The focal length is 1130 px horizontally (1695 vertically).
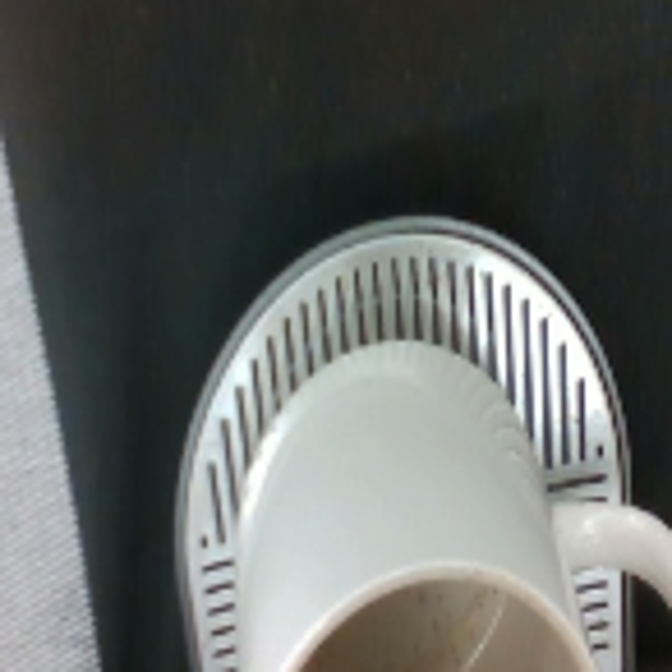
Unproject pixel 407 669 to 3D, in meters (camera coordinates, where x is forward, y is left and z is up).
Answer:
(0.375, -0.024, -0.074)

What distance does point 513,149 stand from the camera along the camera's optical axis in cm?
36.0

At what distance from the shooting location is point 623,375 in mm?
385

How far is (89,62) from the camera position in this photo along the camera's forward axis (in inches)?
13.52

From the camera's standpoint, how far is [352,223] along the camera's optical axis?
363 mm

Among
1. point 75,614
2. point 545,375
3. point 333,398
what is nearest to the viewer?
point 333,398

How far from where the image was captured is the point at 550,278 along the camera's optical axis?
349 millimetres

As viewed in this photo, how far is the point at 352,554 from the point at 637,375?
0.474ft

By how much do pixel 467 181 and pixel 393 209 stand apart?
2.4cm

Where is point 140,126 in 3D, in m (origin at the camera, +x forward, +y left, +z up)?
(0.350, 0.060, 0.043)

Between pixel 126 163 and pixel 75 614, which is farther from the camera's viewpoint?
pixel 75 614

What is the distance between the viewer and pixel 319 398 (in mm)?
338

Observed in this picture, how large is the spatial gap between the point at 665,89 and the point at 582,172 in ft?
0.10

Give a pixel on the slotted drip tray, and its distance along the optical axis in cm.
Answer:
(411, 301), 34.6 cm

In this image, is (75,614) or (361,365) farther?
(75,614)

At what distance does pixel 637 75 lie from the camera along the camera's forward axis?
355mm

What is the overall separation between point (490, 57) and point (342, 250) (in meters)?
0.06

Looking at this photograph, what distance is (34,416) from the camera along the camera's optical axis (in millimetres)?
375
